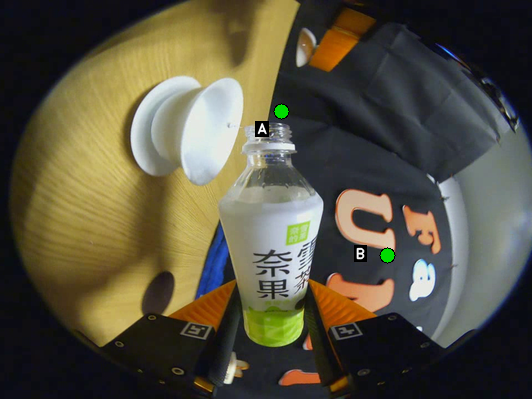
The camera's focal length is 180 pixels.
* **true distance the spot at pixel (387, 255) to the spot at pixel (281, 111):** 32 inches
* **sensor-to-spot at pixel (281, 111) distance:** 26 inches
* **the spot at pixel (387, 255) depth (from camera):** 21 inches
